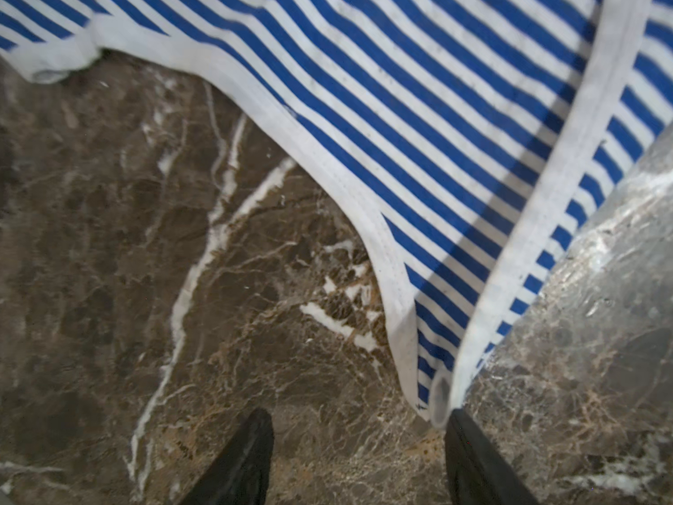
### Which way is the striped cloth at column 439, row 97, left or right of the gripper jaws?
Right.

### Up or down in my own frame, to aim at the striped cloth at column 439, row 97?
Up.

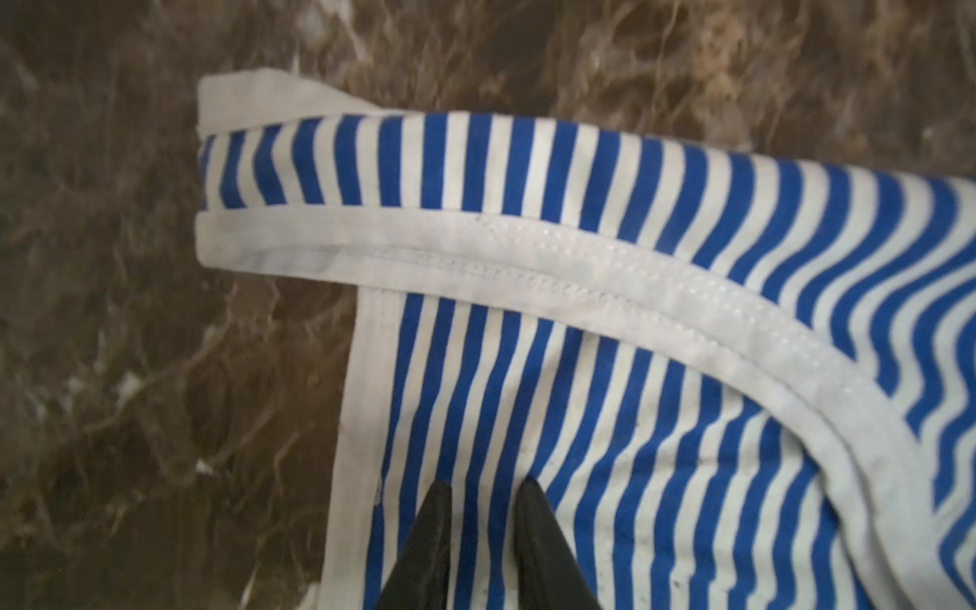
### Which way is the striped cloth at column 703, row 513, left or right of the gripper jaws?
Right.

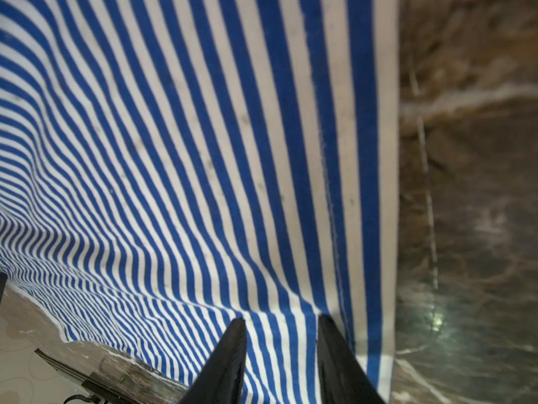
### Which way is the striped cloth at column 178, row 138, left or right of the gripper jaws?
Left.

